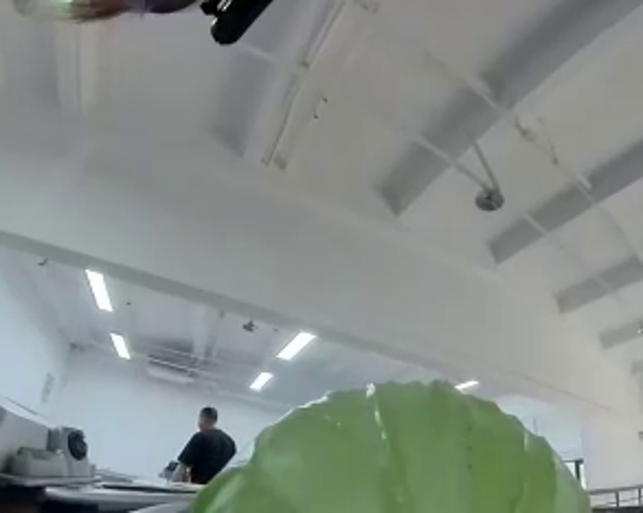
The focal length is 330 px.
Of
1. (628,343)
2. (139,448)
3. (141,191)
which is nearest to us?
(141,191)

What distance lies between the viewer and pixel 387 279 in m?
2.99

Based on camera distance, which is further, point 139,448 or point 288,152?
point 139,448

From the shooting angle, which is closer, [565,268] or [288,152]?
[288,152]

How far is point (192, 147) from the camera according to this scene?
280.4 centimetres

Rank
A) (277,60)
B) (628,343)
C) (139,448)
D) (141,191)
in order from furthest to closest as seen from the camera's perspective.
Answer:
1. (139,448)
2. (628,343)
3. (141,191)
4. (277,60)

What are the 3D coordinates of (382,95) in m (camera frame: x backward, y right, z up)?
(-2.587, 0.430, 1.272)

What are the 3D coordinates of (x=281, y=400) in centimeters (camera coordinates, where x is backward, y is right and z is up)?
(-715.5, -100.4, -320.7)

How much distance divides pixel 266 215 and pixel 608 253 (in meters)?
4.00

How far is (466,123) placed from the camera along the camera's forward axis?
258.7 centimetres

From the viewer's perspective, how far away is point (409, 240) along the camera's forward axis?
336.6cm

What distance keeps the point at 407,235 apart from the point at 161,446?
20.832 feet

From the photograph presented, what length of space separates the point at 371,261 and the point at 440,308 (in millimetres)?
844

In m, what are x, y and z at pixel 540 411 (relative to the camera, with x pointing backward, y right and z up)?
(-4.608, 3.922, -2.623)

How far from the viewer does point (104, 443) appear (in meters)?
5.59

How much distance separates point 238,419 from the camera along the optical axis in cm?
673.6

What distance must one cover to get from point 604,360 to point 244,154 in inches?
249.87

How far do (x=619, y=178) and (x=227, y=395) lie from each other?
777.6 centimetres

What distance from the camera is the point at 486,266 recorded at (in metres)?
3.71

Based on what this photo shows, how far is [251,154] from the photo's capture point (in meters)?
2.88

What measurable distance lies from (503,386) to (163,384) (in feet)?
21.91

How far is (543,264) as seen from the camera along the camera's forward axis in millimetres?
3696

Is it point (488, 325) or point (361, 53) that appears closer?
point (361, 53)
